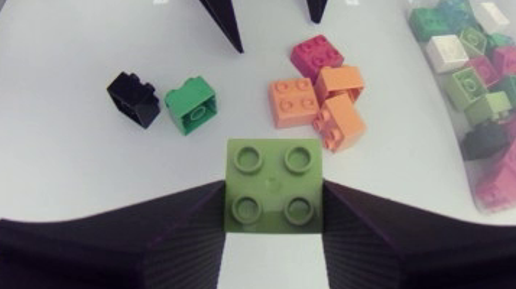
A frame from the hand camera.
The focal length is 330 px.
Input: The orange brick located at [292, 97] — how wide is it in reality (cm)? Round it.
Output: 3
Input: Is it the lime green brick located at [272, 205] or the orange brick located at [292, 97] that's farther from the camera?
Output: orange brick
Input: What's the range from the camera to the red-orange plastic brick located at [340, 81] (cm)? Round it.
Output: 24
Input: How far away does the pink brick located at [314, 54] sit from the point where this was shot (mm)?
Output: 266
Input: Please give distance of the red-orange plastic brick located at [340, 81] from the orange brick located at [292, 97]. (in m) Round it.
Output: 0.04
